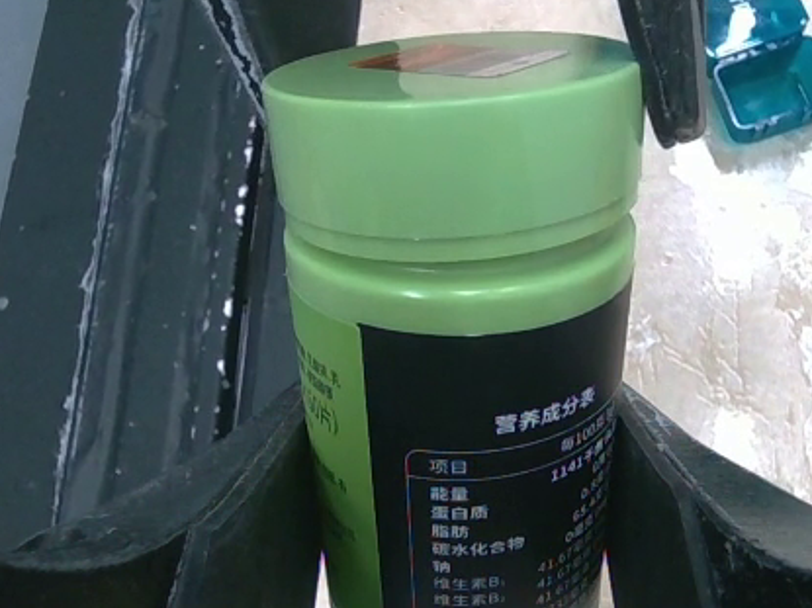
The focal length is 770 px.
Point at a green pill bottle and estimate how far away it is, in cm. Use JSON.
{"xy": [454, 173], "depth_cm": 8.2}
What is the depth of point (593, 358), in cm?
10.1
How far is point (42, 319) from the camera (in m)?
0.316
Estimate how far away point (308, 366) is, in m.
0.106
